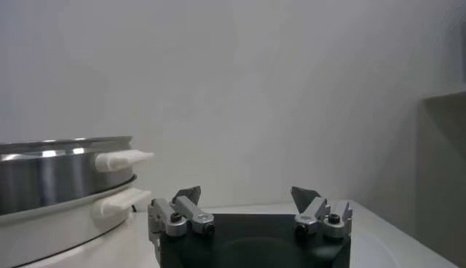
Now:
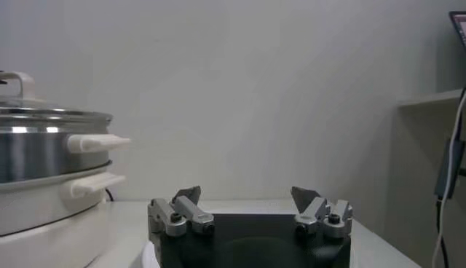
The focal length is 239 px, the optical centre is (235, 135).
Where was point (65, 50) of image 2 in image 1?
[82, 66]
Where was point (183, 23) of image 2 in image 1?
[195, 30]
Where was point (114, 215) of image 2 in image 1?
[139, 226]
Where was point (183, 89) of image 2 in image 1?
[198, 96]
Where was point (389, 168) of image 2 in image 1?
[416, 165]
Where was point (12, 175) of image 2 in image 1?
[44, 200]
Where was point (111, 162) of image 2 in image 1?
[135, 176]
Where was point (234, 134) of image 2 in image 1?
[252, 138]
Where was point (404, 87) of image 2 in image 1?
[427, 79]
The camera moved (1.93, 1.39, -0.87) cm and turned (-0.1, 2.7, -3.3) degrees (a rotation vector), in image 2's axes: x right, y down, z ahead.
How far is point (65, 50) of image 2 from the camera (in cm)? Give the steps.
Same point in image 1: (82, 66)
Lens distortion: small
Corrected for the turn = (82, 66) rotated by (0.1, -2.7, 3.3) degrees = (70, 54)
Disparity in x = 70 − 65 = 5 px, too small to triangulate
Depth by eye ≈ 68.2 cm
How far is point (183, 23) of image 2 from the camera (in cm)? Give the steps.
Same point in image 1: (195, 30)
Lens distortion: small
Corrected for the turn = (195, 30) rotated by (0.1, -2.7, 3.3) degrees = (189, 26)
Disparity in x = 189 − 183 = 6 px, too small to triangulate
Depth by eye ≈ 68.5 cm
